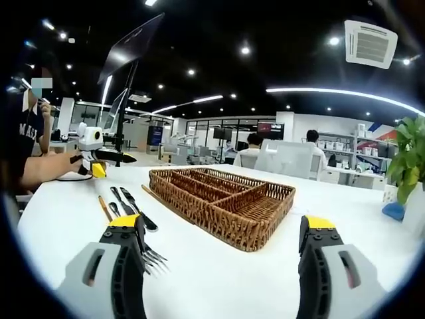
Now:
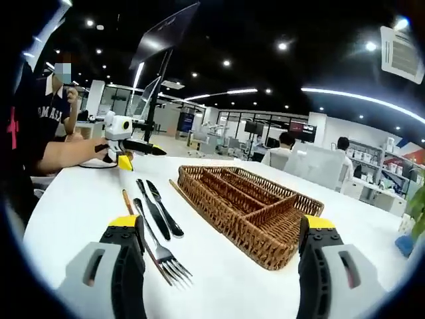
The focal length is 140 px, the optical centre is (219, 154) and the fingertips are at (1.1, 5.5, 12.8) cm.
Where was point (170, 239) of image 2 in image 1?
[145, 233]
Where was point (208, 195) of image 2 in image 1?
[177, 190]
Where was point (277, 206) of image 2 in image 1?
[246, 194]
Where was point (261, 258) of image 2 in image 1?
[236, 240]
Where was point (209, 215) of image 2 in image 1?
[180, 210]
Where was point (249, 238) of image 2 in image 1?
[220, 222]
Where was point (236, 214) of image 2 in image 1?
[204, 201]
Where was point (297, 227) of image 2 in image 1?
[270, 212]
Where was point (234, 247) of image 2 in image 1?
[208, 235]
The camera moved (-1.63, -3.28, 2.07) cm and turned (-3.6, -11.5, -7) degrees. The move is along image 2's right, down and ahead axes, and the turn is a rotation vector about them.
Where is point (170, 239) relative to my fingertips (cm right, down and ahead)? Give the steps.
Match in image 1: (145, 233)
Lens distortion: large, but it mostly cancels out here
Corrected for the turn = (145, 233) rotated by (3.6, 11.5, 7) degrees = (172, 209)
Shift in y = 209 - 239 = -30 px
Pixels from centre = 209 - 154 = 55 px
Depth = (focal length * move down - pixels from centre * move ahead) / shift = (140 * (-3.28) - 55 * 2.07) / (-30) = (-459.2 - 113.85) / (-30) = -573.05 / (-30) = 19.1 cm
Right of the camera ≈ -8.2 cm
Down from the camera ≈ 14.0 cm
Offset = (right, down, depth) - fingertips = (-8.2, 14.0, 19.1) - (1.1, 5.5, 12.8) = (-9.3, 8.5, 6.3) cm
If I closed now, would that point be between the fingertips? no
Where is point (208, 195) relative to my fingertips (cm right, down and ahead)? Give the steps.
Match in image 1: (177, 190)
Lens distortion: small
Corrected for the turn = (177, 190) rotated by (3.6, 11.5, 7) degrees = (203, 176)
Shift in y = 176 - 195 = -19 px
Pixels from centre = 176 - 154 = 22 px
Depth = (focal length * move down - pixels from centre * move ahead) / shift = (140 * (-3.28) - 22 * 2.07) / (-19) = (-459.2 - 45.54) / (-19) = -504.74 / (-19) = 26.6 cm
Right of the camera ≈ -2.3 cm
Down from the camera ≈ 7.9 cm
Offset = (right, down, depth) - fingertips = (-2.3, 7.9, 26.6) - (1.1, 5.5, 12.8) = (-3.4, 2.4, 13.8) cm
If I closed now, would that point be between the fingertips? no
